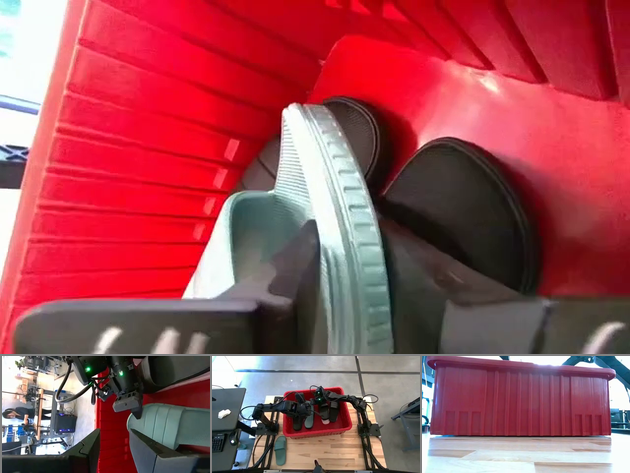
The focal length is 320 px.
The vector from the sage green slide at [324, 197] to the black slides at [463, 217] has a length of 4 inches.
In camera coordinates, the sage green slide at [324, 197] has a depth of 4 inches.
The straight-line distance between point [260, 286] and point [261, 30] is 10 inches.
The black slides at [463, 217] have a depth from the camera of 7 inches.
The image puts point [457, 188] at a depth of 7 inches.
The depth of point [155, 37] is 9 inches.
Between point [261, 30] and point [220, 309], the more distant from the lens is point [261, 30].
